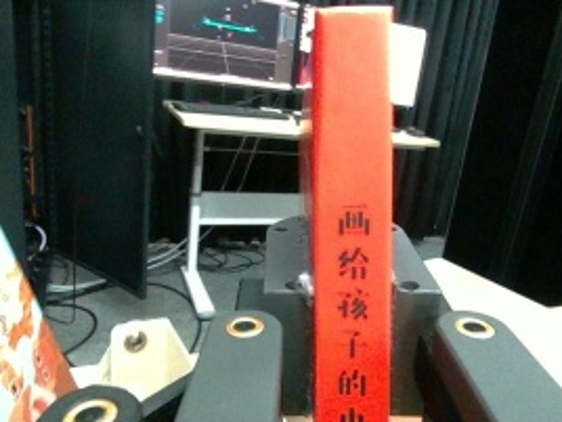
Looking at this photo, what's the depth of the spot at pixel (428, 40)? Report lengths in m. about 2.49m
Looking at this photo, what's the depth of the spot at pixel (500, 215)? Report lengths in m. about 1.69m
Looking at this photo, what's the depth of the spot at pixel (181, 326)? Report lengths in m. about 1.67m
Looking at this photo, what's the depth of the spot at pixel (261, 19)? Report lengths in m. about 1.89m
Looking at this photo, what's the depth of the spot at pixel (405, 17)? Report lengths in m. about 2.39m
